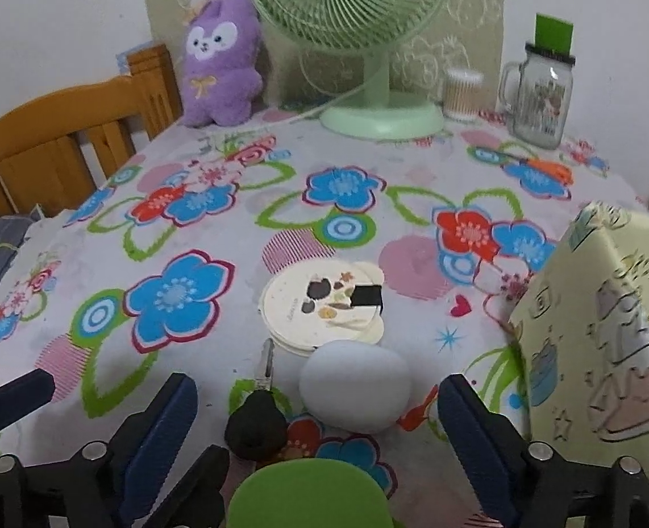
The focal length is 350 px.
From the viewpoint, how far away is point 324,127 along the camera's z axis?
0.445 m

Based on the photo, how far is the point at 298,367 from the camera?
188 millimetres

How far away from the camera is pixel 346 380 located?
0.161 m

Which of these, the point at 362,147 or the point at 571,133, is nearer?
the point at 362,147

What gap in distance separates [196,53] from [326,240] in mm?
390

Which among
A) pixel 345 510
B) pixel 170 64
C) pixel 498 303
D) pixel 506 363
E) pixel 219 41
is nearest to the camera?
pixel 345 510

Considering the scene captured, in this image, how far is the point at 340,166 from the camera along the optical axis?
35.6 centimetres

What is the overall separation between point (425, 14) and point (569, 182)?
245mm

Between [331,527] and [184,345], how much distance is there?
0.137 metres

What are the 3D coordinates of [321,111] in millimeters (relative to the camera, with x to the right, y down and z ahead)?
(-4, -223, 478)

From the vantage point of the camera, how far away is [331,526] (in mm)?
117

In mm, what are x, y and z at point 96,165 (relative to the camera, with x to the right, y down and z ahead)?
(-528, -239, 670)

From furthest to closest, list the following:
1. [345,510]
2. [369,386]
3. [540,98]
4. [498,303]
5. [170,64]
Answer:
1. [170,64]
2. [540,98]
3. [498,303]
4. [369,386]
5. [345,510]

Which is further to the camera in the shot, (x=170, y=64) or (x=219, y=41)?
(x=170, y=64)

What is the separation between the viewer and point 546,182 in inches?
12.89

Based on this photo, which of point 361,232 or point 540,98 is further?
point 540,98

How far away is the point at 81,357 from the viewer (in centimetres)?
19.6

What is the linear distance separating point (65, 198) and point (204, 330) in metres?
0.804

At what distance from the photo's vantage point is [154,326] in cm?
21.3

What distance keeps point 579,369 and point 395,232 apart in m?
0.181

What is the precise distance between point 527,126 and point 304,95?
0.359 meters

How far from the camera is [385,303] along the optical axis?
218mm

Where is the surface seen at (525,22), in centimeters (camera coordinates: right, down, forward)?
(32.3, -39.3, 39.2)
